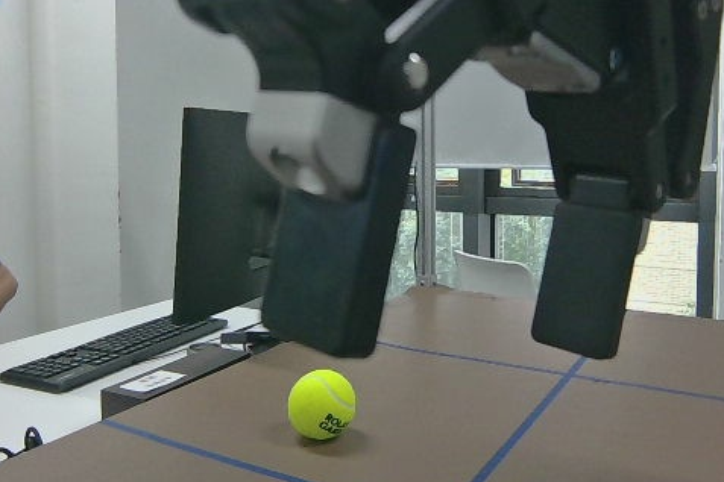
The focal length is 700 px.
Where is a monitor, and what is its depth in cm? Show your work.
Pixel: (229, 197)
Edge pixels: (223, 309), (233, 112)
Size in pixels = √((233 - 223)² + (309 - 112)²) = 197 px
True size ≈ 31.4 cm
Distance = focal length · true size / size in pixels = 700 · 31.4 / 197 = 111.6 cm
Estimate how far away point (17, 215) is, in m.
2.473
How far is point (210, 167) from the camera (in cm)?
106.1
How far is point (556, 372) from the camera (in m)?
0.921
